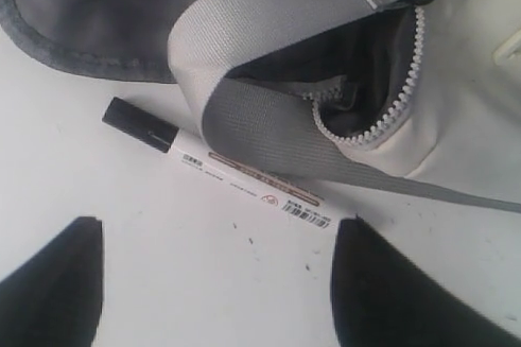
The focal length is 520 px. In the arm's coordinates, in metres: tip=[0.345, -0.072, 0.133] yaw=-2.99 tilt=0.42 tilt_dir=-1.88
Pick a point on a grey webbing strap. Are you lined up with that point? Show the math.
Grey webbing strap: at (289, 1)
Where the gripper would land: (166, 180)
Error right in the image ≈ 0.042 m
Error up in the image ≈ 0.077 m
Image right, in the arm's axes = (cos(yaw), sin(yaw)) = (cos(-2.99), sin(-2.99)) = (-0.989, -0.151)
Image up, in the arm's axes = (-sin(yaw), cos(yaw)) = (0.151, -0.989)
Move = error right × image right + error up × image up = 0.042 × (-0.989, -0.151) + 0.077 × (0.151, -0.989) = (-0.030, -0.082) m
Target = tip + move = (0.345, -0.072) + (-0.030, -0.082) = (0.315, -0.154) m
Distance to move = √((-0.030)² + (-0.082)²) = 0.087 m
Lined up (within 0.02 m)? 0.087 ≥ 0.02, so no
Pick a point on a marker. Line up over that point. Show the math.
Marker: at (267, 188)
Where the gripper would land: (166, 180)
Error right in the image ≈ 0.047 m
Error up in the image ≈ -0.003 m
Image right, in the arm's axes = (cos(yaw), sin(yaw)) = (cos(-2.99), sin(-2.99)) = (-0.989, -0.151)
Image up, in the arm's axes = (-sin(yaw), cos(yaw)) = (0.151, -0.989)
Move = error right × image right + error up × image up = 0.047 × (-0.989, -0.151) + (-0.003) × (0.151, -0.989) = (-0.047, -0.004) m
Target = tip + move = (0.345, -0.072) + (-0.047, -0.004) = (0.298, -0.076) m
Distance to move = √((-0.047)² + (-0.004)²) = 0.047 m
Already lined up (within 0.02 m)? 0.047 ≥ 0.02, so no
